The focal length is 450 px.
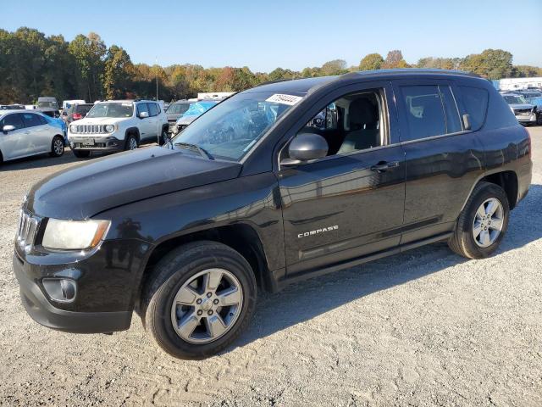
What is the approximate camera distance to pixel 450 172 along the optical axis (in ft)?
13.4

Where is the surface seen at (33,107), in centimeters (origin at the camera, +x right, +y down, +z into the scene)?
(-1814, -734, 3422)

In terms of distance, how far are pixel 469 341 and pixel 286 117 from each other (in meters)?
2.06

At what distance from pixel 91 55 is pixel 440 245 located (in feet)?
277

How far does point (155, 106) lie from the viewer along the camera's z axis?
52.9ft

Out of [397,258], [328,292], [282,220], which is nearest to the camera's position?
[282,220]

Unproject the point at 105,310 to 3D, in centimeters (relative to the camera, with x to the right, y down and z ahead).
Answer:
(-101, 65, 272)

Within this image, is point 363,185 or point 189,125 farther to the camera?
point 189,125

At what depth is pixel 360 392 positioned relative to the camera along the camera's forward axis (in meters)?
2.65

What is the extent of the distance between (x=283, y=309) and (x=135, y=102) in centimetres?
1282

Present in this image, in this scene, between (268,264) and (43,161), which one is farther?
(43,161)

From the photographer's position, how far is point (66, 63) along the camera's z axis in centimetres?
7575

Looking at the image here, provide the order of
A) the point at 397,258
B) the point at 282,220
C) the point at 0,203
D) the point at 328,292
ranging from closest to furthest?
the point at 282,220 < the point at 328,292 < the point at 397,258 < the point at 0,203

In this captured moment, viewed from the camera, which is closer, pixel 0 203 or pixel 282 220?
pixel 282 220

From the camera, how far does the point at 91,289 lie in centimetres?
265

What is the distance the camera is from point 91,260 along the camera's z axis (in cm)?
260

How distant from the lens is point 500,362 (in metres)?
2.90

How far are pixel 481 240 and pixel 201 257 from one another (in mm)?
3063

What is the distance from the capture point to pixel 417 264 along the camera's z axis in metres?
4.50

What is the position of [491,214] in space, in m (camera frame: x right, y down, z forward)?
(2.24, 0.11, 4.55)

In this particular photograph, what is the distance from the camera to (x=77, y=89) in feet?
254

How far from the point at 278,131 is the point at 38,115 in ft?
43.2

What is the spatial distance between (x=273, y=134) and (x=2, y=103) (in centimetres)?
7519
